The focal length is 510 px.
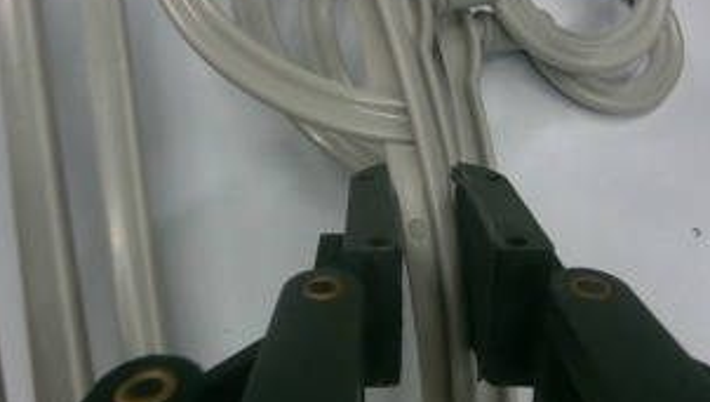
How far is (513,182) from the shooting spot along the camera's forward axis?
0.152 metres

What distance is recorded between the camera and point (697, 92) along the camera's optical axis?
0.165 m

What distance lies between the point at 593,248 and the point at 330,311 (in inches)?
4.39

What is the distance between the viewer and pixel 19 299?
0.370 feet

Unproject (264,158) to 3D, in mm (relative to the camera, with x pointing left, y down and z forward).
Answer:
(25, -12, 144)

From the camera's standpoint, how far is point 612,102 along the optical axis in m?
0.159

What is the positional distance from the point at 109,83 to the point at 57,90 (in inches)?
0.90

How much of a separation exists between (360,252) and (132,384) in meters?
0.034

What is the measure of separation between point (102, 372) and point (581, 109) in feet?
0.492

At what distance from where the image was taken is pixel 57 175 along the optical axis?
113mm

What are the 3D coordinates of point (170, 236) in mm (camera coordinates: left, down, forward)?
(48, 9, 138)

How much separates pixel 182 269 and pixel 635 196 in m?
0.135

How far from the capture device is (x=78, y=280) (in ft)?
0.362

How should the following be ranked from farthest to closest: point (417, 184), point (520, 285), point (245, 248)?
point (245, 248), point (417, 184), point (520, 285)

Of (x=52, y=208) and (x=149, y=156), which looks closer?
(x=52, y=208)

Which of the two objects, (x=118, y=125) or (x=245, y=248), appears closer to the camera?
(x=118, y=125)

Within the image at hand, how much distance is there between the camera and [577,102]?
0.524ft

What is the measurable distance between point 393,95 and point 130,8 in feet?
0.303

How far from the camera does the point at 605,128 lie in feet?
0.521

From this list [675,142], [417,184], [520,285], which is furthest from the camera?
[675,142]

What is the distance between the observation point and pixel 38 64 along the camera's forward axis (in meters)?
0.117

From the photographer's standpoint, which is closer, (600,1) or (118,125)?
(118,125)

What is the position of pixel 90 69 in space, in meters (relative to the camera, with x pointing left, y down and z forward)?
(0.061, -0.030, 0.119)
